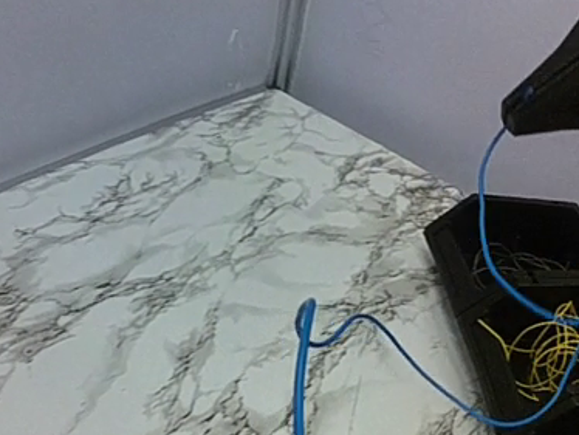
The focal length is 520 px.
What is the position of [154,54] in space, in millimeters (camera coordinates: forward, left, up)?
(637, 175, 208)

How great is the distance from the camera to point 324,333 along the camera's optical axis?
0.449 metres

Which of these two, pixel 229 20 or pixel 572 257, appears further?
pixel 229 20

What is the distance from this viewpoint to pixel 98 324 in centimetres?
41.8

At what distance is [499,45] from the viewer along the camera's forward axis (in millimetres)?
599

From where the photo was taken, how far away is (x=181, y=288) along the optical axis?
0.465 metres

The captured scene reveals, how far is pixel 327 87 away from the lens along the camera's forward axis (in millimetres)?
808

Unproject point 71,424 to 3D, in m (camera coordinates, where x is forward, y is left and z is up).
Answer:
(0.342, 0.160, -0.153)

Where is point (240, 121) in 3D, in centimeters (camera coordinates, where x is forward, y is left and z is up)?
(71.1, 6.7, 13.2)

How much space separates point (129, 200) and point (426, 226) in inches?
12.50

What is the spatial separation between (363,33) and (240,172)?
29.2 centimetres

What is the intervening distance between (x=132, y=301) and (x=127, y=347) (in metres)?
0.051

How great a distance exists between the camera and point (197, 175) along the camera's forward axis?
598 millimetres

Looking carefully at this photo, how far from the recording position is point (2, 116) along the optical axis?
51.3 centimetres

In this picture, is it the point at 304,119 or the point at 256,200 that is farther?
the point at 304,119

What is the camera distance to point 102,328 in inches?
16.32

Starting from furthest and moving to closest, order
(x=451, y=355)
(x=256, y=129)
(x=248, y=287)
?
(x=256, y=129), (x=248, y=287), (x=451, y=355)

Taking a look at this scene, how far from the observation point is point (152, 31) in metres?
0.614

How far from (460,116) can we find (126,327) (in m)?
0.505

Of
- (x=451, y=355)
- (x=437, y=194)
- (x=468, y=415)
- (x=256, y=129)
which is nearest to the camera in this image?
(x=468, y=415)

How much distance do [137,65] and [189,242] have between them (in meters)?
0.262

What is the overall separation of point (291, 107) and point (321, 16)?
153 millimetres

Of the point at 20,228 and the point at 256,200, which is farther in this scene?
the point at 256,200
